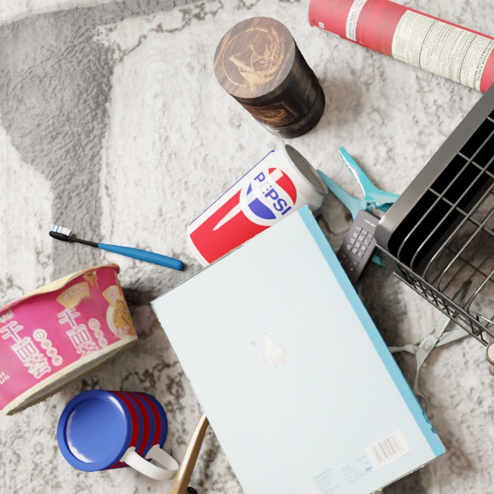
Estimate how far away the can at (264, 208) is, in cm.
67.7
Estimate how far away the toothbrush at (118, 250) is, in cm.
75.4
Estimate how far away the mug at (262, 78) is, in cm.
69.3
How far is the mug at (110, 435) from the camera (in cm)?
67.5
